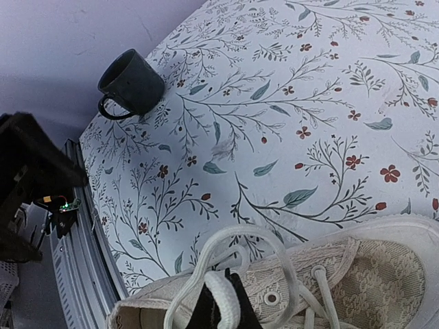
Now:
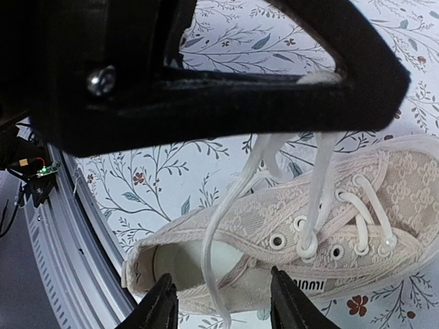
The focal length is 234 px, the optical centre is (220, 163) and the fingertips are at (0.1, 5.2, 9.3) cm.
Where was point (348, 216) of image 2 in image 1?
[298, 308]
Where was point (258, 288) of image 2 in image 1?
out of view
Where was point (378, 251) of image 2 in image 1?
out of view
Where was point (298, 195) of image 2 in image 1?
[252, 283]
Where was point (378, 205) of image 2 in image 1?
[330, 302]
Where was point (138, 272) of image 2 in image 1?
[120, 323]
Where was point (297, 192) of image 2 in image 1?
[251, 280]
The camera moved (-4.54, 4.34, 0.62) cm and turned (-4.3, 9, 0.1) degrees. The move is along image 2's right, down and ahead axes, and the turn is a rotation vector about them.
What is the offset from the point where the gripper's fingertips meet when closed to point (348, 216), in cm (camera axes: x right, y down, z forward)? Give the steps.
In image 1: (298, 308)
Lens distortion: significant, but it mostly cancels in the depth
Corrected for the turn = (298, 308) rotated by (4.3, -9, -0.1) degrees = (257, 280)
Disparity in x = 257 - 348 = -91 px
Pixels from centre = 257 - 220 = 37 px
Depth = (focal length * move right - pixels from centre * move ahead) / disparity = (234 * (-4.54) - 37 * 0.62) / (-91) = (-1062.36 - 22.94) / (-91) = -1085.3 / (-91) = 11.9 cm
Right of the camera: about 7.4 cm
Down from the camera: about 3.1 cm
Offset = (right, down, depth) - fingertips = (7.4, 3.1, 11.9) - (0.1, 5.2, 9.3) = (7.3, -2.1, 2.6) cm
Is that point where the fingertips would close? no
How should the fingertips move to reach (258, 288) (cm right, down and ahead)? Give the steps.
In image 1: out of view, so can't triangulate
Estimated depth: about 11.5 cm
Right of the camera: about 2.1 cm
Down from the camera: about 6.9 cm
Offset = (right, down, depth) - fingertips = (2.1, 6.9, 11.5) - (0.1, 5.2, 9.3) = (2.0, 1.7, 2.2) cm
Is that point where the fingertips would close? no
